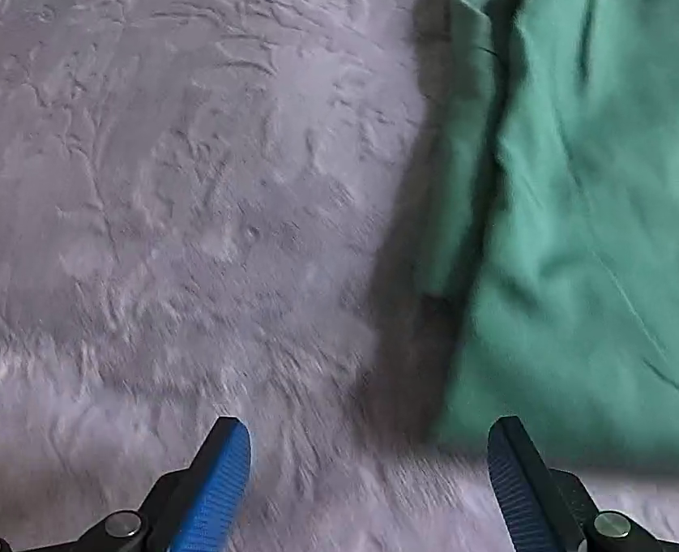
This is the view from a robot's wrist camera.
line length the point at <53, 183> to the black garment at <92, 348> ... Black garment not visible
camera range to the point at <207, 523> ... 8.4 centimetres
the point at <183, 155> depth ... 20.7 centimetres
